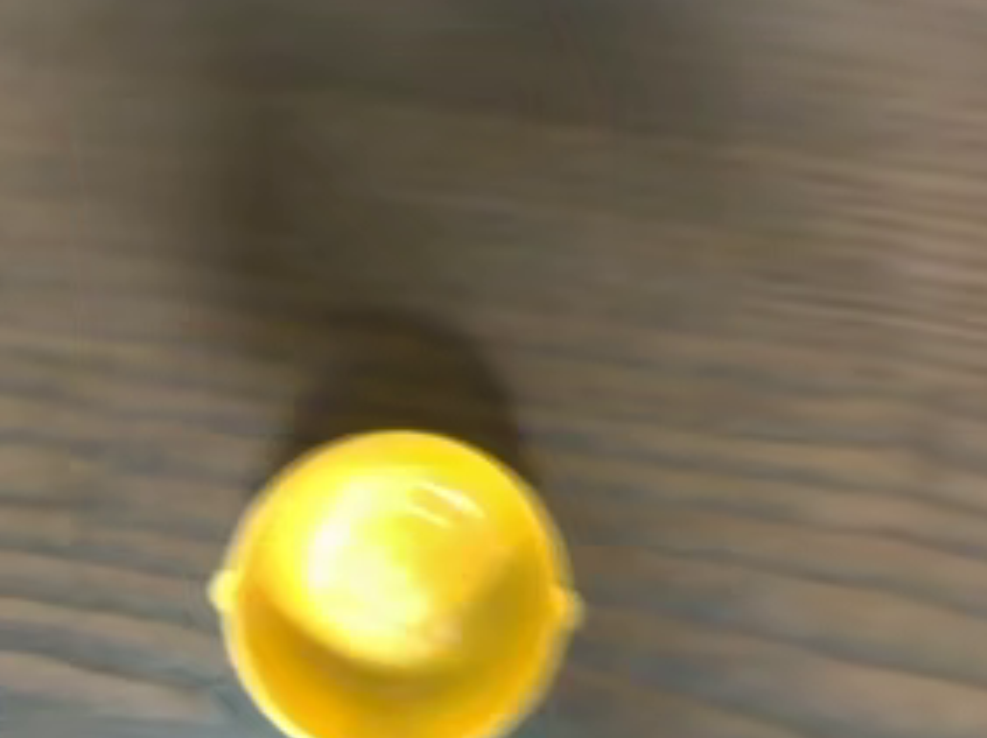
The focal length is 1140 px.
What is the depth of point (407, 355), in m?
0.258
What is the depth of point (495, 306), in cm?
26.3
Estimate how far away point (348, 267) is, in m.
0.261
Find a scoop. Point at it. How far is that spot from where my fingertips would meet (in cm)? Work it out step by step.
Where the fingertips would meet: at (518, 682), depth: about 9.5 cm
Scoop: at (397, 606), depth: about 23.9 cm
Forward = object depth - fingertip depth = 23.9 - 9.5 = 14.4 cm
Right of the fingertips: about -2.7 cm
Down from the fingertips: about 3.5 cm
Straight-line distance = sqrt(forward^2 + right^2 + down^2) = sqrt(14.4^2 + (-2.7)^2 + 3.5^2) = 15.1 cm
